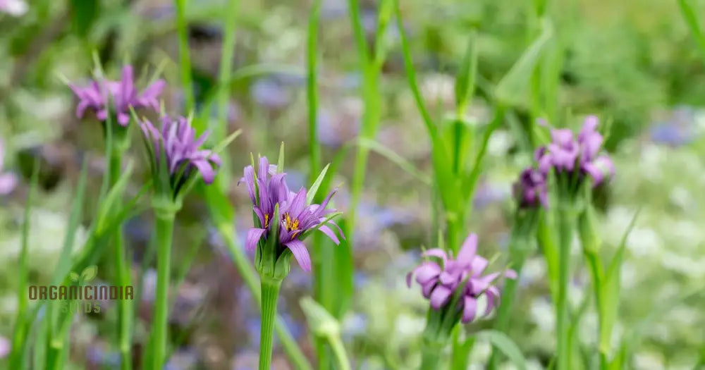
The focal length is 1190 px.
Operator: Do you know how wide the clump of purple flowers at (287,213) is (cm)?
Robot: 4.5 cm
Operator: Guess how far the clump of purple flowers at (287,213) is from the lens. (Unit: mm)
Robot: 519 mm
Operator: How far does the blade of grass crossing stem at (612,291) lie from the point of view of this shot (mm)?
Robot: 659 mm
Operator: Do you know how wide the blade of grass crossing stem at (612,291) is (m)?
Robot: 0.010 m
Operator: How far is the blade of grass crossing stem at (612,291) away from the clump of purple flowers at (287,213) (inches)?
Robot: 8.9 in
